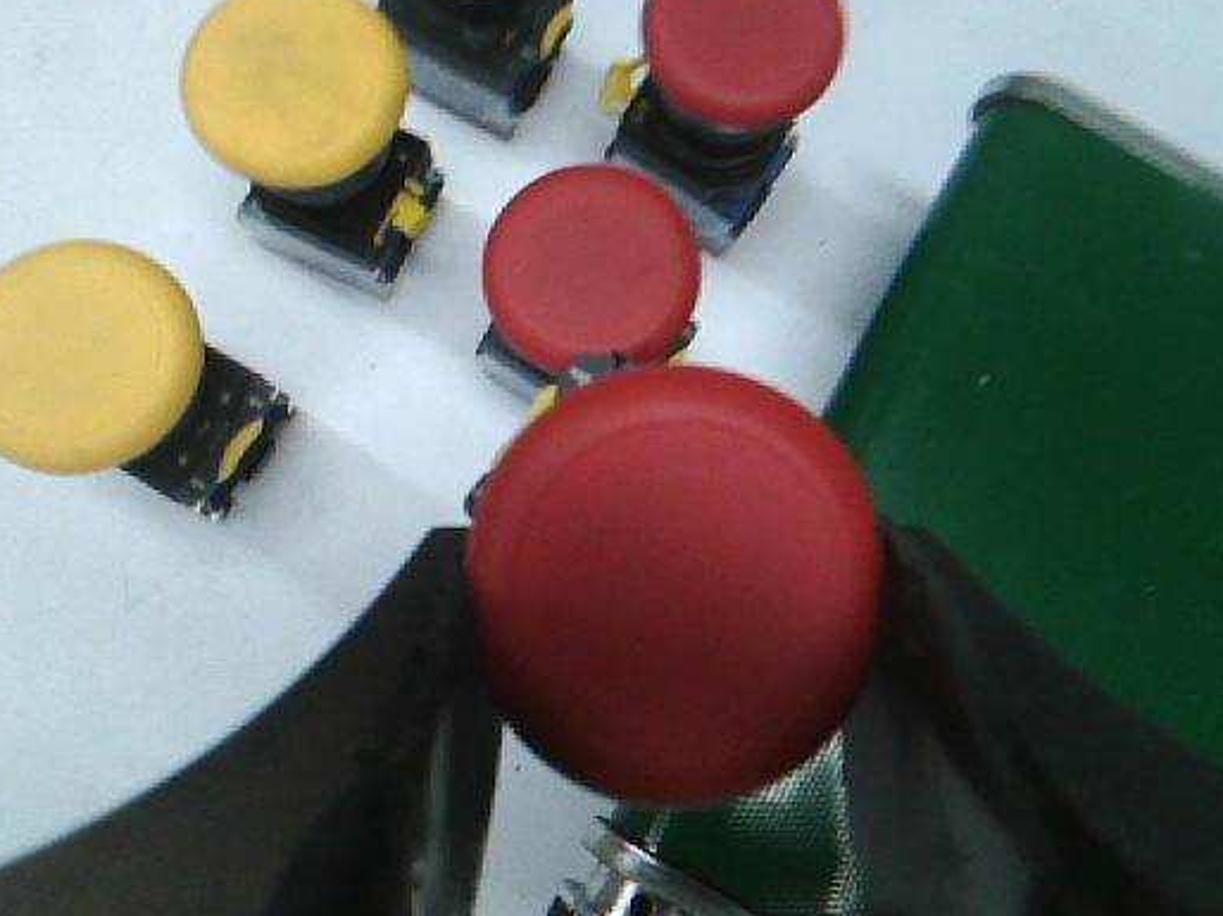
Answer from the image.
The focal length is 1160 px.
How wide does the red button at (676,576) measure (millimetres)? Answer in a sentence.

A gripper closing on the red button at (676,576) needs an opening of about 39 millimetres.

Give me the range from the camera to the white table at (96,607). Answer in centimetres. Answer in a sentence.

The camera sees the white table at (96,607) at a depth of 25.3 centimetres.

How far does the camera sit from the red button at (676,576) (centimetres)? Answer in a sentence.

The red button at (676,576) has a depth from the camera of 10.7 centimetres.

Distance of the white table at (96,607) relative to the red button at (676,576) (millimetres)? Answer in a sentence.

The distance of the red button at (676,576) from the white table at (96,607) is about 194 millimetres.

